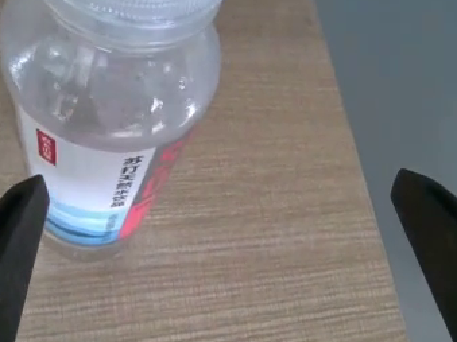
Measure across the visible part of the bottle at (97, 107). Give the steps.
True span ≈ 4.7 cm
Edge pixels: (15, 107), (206, 107)
Span in pixels = 206 − 15 = 191 px
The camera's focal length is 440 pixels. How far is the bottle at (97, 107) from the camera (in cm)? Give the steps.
Depth = focal length × true span / span in pixels = 440 × 4.7 / 191 = 10.8 cm
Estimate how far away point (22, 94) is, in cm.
10.3
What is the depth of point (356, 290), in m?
0.280
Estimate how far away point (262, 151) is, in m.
0.296
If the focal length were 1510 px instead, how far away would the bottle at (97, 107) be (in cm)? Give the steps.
Depth = focal length × true span / span in pixels = 1510 × 4.7 / 191 = 37.2 cm
